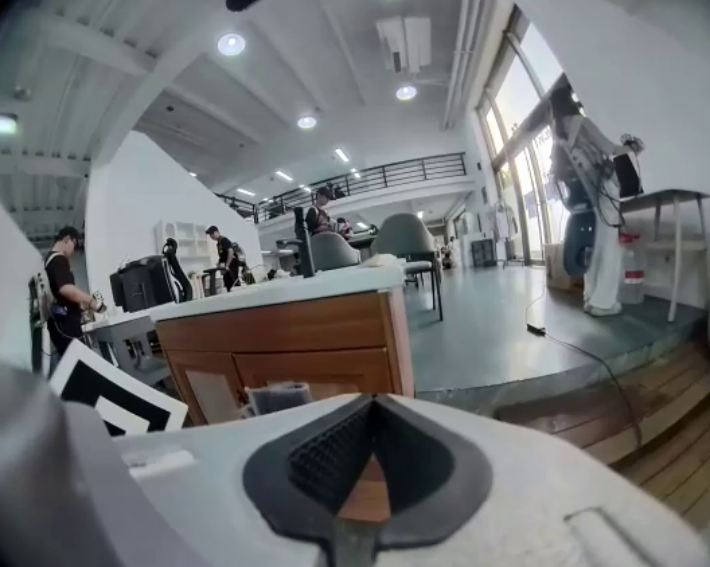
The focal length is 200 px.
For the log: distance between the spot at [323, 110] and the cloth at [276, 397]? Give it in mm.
6692 mm
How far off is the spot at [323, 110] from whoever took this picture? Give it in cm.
468.2 cm
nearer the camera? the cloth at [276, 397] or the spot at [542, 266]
the cloth at [276, 397]
